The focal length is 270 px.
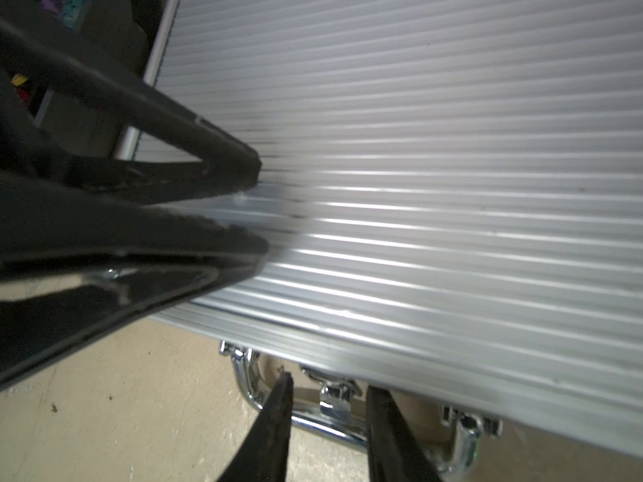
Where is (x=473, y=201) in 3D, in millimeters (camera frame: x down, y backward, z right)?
(-11, -76, 43)

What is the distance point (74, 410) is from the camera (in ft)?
0.617

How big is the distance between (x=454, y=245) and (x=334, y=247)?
0.113 ft

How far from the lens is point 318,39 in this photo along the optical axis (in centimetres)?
10.8

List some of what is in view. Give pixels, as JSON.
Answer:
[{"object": "latch", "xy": [335, 399]}]

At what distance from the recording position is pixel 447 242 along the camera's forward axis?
0.076 m

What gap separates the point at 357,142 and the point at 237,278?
0.189 ft

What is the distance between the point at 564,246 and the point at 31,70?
133mm

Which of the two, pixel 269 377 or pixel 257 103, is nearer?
pixel 257 103

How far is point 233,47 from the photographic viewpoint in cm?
12.5

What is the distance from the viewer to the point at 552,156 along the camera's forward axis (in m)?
0.073

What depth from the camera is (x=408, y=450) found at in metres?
0.064

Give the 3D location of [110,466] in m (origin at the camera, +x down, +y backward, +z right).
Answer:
(0.128, -0.169, -0.128)

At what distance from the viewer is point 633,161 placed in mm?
67

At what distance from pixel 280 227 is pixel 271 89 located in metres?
0.056

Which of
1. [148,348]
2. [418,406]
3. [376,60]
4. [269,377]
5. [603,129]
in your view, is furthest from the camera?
[148,348]

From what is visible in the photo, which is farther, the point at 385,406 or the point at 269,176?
the point at 269,176

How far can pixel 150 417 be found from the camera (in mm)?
167
